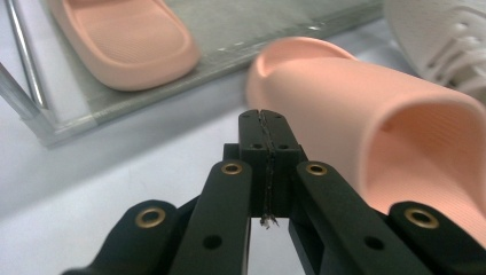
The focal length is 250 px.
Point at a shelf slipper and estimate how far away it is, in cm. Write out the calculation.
Pixel: (125, 39)
Edges: (72, 45), (195, 45)
Size in pixels = 195 − 72 = 123 px
True size ≈ 10.1 cm
Distance = focal length × true size ÷ size in pixels = 250 × 10.1 ÷ 123 = 20.5 cm
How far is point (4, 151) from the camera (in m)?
0.165
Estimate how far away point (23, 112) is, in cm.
14.5
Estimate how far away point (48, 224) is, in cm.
14.1
